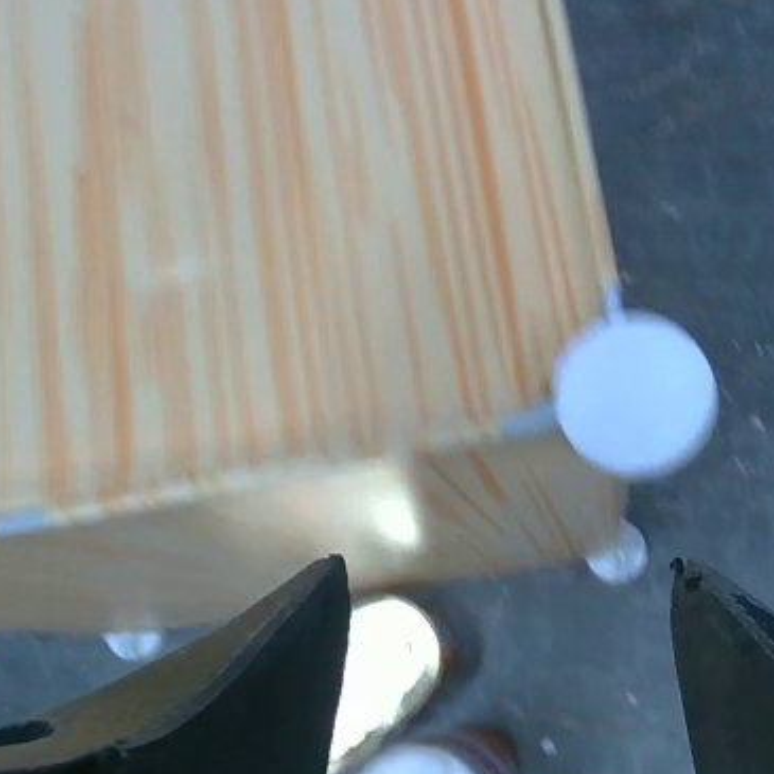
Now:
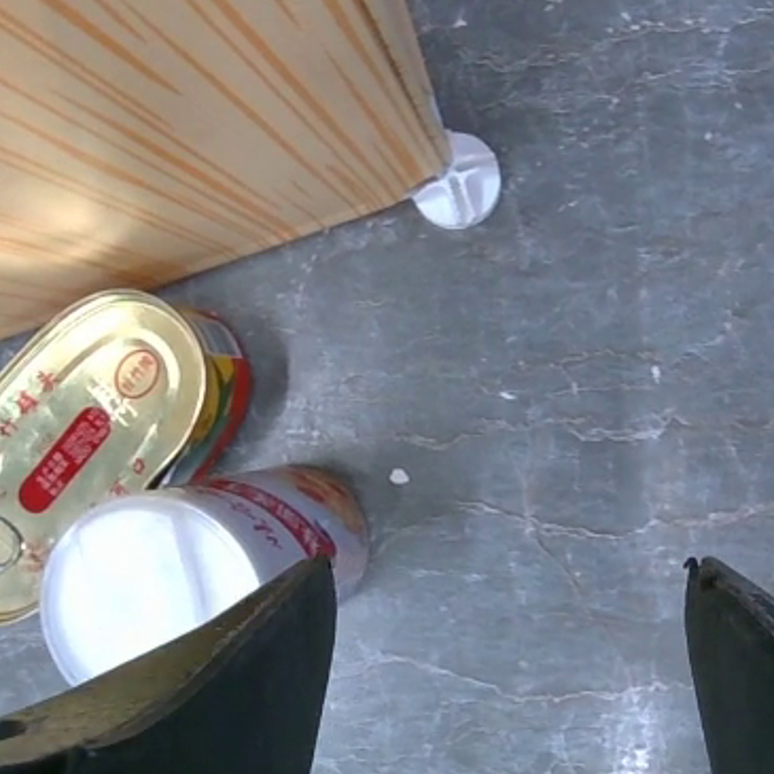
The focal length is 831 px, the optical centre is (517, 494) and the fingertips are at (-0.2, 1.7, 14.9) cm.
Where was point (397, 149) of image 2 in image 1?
[585, 527]
